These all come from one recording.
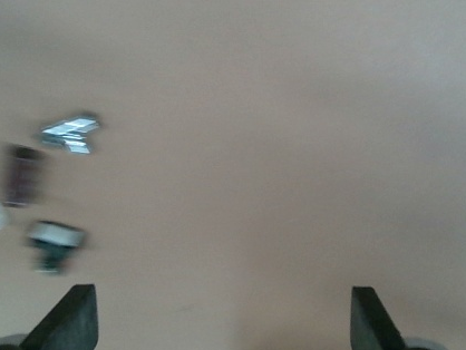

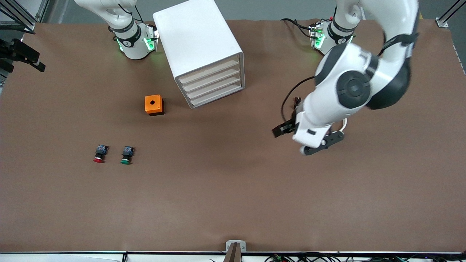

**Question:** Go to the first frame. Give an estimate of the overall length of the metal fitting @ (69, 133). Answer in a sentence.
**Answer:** The object referred to as the metal fitting @ (69, 133) is roughly 0.052 metres long.

